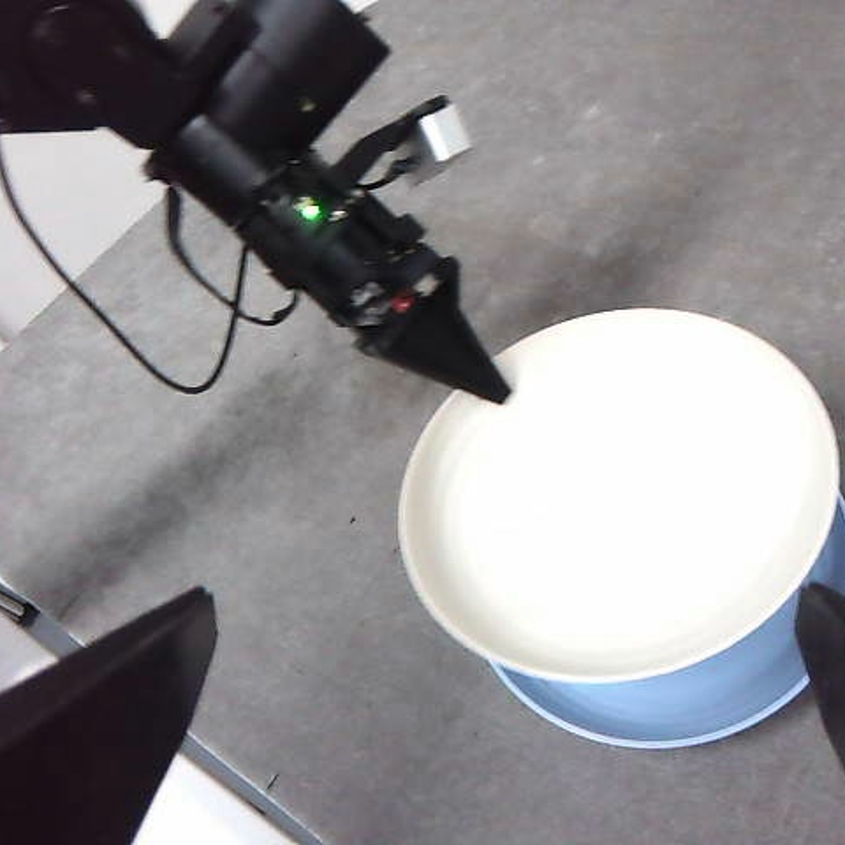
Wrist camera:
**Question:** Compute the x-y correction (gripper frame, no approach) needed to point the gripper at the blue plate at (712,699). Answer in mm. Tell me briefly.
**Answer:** Shift 97 mm right and 188 mm down.

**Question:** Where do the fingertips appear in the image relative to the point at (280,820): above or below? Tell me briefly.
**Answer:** In the image, the fingertips are above the point at (280,820).

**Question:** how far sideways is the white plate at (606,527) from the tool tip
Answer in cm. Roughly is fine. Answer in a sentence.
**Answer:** The lateral move that lines the hand up with the white plate at (606,527) is 5 cm right.

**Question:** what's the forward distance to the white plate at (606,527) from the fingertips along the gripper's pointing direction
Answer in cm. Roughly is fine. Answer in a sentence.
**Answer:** Counting only the direction the gripper points, the white plate at (606,527) is ahead of the jaw tips by 23 cm.

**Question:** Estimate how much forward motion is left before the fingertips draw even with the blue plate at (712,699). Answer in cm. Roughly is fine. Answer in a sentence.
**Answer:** The approach depth from the fingertips to the blue plate at (712,699) is about 20 cm.

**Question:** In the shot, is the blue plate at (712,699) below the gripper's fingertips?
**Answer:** Yes.

